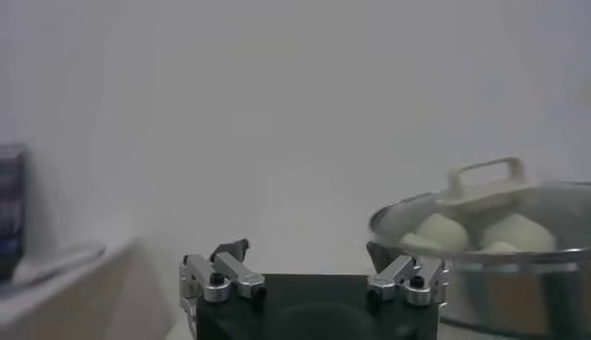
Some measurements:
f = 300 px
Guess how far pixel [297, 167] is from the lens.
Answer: ~22.9 in
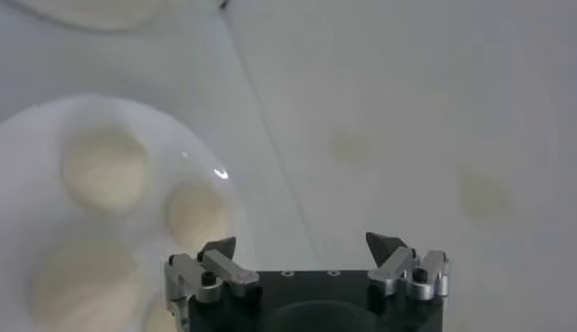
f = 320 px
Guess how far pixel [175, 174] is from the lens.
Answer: ~16.0 in
